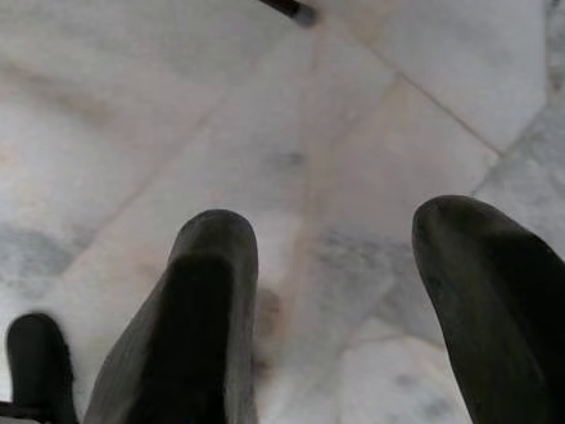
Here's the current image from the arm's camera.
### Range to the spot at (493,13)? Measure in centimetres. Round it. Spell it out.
Sixty-seven centimetres

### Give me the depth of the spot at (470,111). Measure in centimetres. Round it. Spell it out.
Sixty-six centimetres

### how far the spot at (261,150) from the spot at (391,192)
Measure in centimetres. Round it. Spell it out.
Seventeen centimetres

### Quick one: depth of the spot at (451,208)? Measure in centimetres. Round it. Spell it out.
Nine centimetres

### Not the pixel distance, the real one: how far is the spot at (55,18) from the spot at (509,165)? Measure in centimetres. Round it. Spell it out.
Sixty-two centimetres

